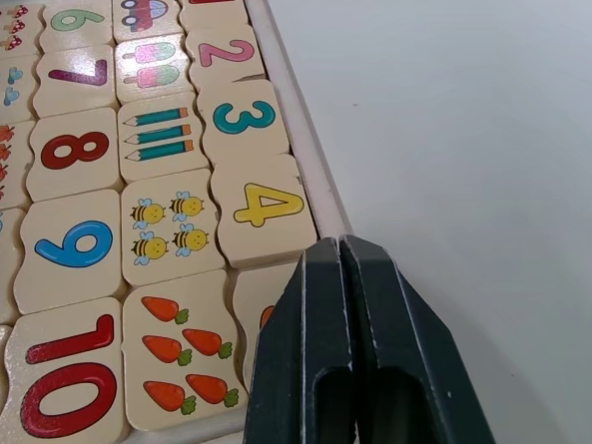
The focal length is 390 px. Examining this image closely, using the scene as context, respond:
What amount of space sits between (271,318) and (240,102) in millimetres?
93

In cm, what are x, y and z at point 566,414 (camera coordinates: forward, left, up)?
(9.6, -6.9, -4.9)

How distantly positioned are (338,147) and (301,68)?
0.138 ft

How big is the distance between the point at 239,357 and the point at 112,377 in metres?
0.03

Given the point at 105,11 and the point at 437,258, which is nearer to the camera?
the point at 437,258

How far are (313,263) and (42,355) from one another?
0.07m

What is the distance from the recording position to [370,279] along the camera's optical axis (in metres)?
0.07

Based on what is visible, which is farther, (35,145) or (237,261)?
(35,145)

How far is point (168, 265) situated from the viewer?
109mm

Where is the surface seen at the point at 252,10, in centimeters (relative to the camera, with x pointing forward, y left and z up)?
(17.2, 2.0, 9.5)

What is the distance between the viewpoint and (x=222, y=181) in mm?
122

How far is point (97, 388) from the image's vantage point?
0.302 ft

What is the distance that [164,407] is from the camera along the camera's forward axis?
3.53 inches

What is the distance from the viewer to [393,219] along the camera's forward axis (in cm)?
12.3

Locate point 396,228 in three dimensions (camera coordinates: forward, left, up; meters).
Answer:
(0.122, -0.031, -0.002)

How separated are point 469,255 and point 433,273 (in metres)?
0.01

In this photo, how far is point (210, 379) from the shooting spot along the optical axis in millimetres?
93

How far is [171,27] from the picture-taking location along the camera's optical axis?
163 millimetres

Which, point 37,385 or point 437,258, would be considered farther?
point 437,258

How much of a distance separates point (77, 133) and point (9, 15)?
0.09 m

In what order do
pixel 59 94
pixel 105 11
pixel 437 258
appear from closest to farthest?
pixel 437 258, pixel 59 94, pixel 105 11

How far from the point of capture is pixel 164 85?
0.14 meters

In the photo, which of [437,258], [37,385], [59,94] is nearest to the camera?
[37,385]
